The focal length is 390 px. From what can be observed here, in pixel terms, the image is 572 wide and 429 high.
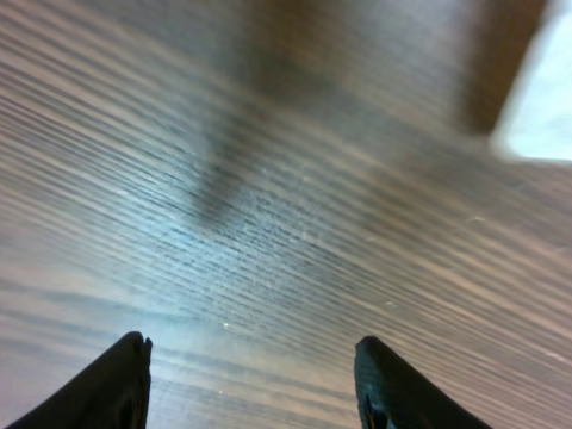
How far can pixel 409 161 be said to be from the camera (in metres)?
0.099

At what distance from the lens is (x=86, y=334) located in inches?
5.49

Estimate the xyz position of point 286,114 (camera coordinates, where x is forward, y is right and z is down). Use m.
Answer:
(0.094, 0.000, -0.024)

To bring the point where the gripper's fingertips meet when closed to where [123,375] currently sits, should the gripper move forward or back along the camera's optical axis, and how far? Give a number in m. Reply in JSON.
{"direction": "back", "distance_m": 0.020}

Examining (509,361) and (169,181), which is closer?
(169,181)

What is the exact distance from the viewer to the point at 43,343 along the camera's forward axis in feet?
0.471

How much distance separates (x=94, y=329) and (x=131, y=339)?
0.064m

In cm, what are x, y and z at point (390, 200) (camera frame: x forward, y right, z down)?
(10.5, 2.8, -0.4)

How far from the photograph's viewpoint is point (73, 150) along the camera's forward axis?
0.101 metres

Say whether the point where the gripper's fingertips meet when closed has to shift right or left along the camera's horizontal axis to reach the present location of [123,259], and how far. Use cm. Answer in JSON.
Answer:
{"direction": "left", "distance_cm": 4.6}

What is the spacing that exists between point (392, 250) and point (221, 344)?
7.0 centimetres

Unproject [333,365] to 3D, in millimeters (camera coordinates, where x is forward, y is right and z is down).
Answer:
(141, 17, 55)

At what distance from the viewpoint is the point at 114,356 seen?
3.01 inches

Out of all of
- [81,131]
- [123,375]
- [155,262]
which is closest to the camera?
[123,375]

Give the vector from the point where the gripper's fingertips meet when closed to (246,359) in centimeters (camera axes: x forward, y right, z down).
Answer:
(4.7, -0.9, 1.9)

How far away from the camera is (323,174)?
0.102 metres

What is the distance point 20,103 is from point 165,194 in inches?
1.69

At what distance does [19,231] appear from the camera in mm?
116

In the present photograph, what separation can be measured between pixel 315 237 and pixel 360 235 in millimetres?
13

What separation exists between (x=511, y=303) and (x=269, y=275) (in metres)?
0.075

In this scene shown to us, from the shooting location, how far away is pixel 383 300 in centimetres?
12.4

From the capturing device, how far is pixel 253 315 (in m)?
0.130

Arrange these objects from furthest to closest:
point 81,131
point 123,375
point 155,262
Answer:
point 155,262, point 81,131, point 123,375

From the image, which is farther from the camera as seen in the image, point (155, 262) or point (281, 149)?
point (155, 262)

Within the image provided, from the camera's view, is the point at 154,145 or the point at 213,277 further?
the point at 213,277

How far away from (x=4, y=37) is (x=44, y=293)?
0.274 feet

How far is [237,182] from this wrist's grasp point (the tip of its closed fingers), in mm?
45
